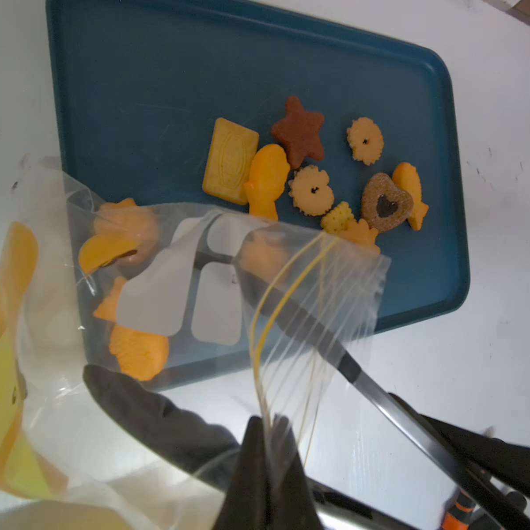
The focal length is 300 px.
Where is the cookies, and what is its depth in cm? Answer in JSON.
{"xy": [309, 183], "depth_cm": 25.2}
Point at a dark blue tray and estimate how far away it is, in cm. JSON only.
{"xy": [168, 91], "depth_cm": 21.6}
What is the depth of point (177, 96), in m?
0.218
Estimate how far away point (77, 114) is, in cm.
19.3
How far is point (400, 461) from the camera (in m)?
0.301
